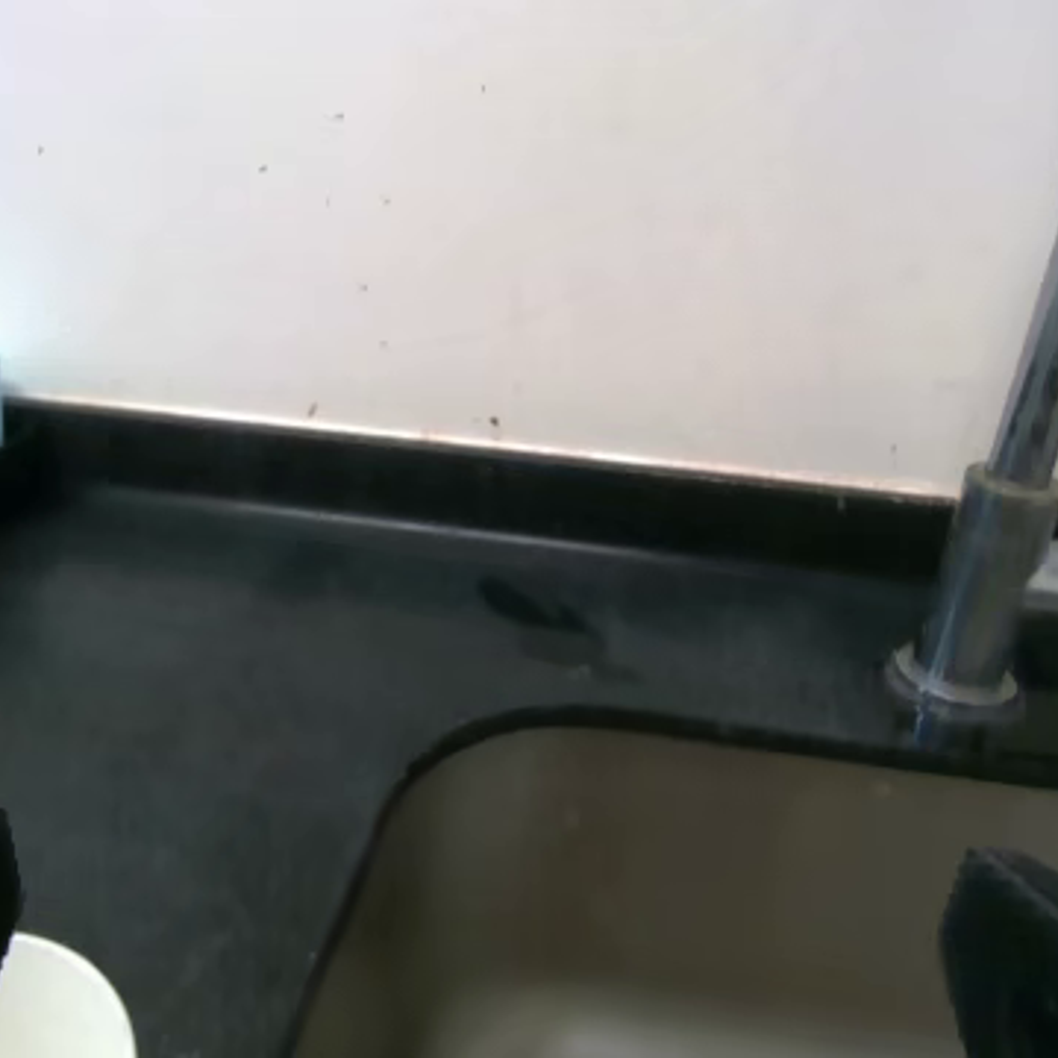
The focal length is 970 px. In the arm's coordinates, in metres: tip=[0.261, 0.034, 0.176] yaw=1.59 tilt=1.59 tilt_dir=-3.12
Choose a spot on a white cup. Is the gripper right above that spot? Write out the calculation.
White cup: at (54, 1000)
Going straight down, the gripper lands: below the picture
Gap right in the picture ~ -0.114 m
Gap up in the picture ~ 0.094 m
Picture right, in the arm's axes = (cos(yaw), sin(yaw)) = (cos(1.59), sin(1.59)) = (-0.019, 1.000)
Picture up, in the arm's axes = (-sin(yaw), cos(yaw)) = (-1.000, -0.019)
Move = gap right * picture right + gap up * picture up = -0.114 * (-0.019, 1.000) + 0.094 * (-1.000, -0.019) = (-0.092, -0.116) m
New position = tip + move = (0.261, 0.034) + (-0.092, -0.116) = (0.169, -0.082) m
Distance to move = sqrt((-0.092)**2 + (-0.116)**2) = 0.148 m
Lined up (within 0.02 m)? 0.148 >= 0.02, so no
